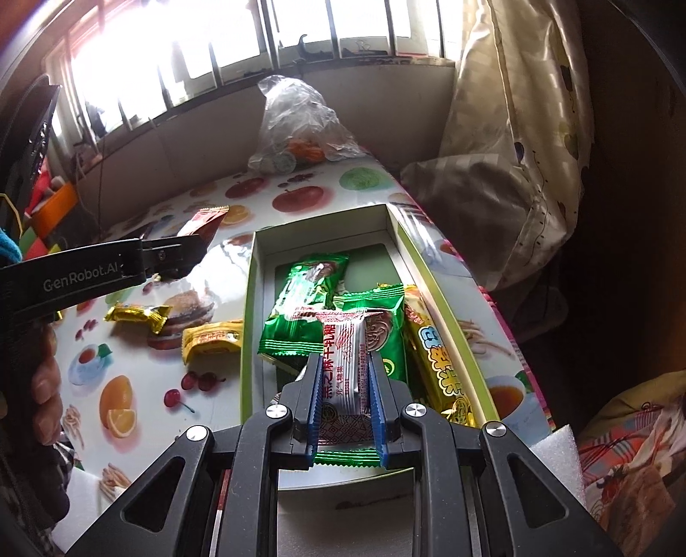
- far object the white sachet at (345, 363) vs the surface at (463, 210): The surface at (463, 210).
- the surface at (146, 375) camera distance: 8.0 in.
- the surface at (511, 384) vs the surface at (481, 422) nearer: The surface at (481, 422).
- the surface at (443, 285) z distance from camera: 9.1 in.
- distance from camera to the surface at (217, 202): 17.4 in.
- the surface at (344, 388) z distance from camera: 4.0 in.
